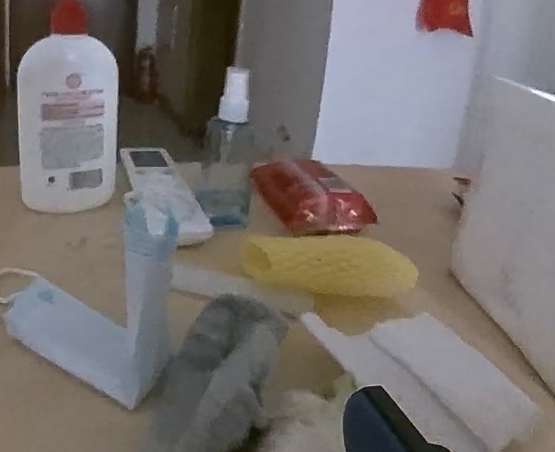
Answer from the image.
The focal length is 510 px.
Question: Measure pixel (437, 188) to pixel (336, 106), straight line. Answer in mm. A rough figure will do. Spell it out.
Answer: One thousand one hundred seventy-nine millimetres.

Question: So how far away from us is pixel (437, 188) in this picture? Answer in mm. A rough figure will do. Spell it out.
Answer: Six hundred seven millimetres.

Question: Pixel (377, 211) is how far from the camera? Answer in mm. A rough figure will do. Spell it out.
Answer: Four hundred ninety-six millimetres.

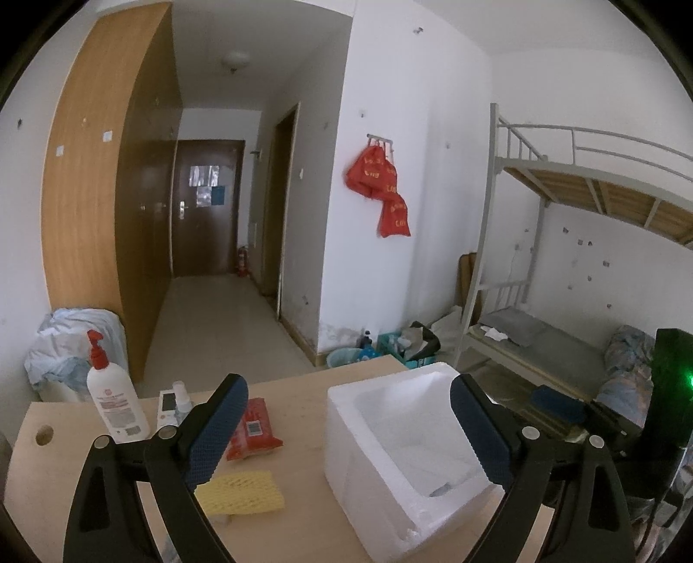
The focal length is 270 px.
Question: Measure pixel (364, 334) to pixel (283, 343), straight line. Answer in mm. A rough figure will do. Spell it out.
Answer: Six hundred sixty-four millimetres.

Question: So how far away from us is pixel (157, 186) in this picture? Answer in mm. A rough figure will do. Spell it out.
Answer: One thousand eight hundred ninety-one millimetres.

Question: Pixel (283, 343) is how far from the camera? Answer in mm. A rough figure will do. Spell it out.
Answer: Two thousand seventy-five millimetres.

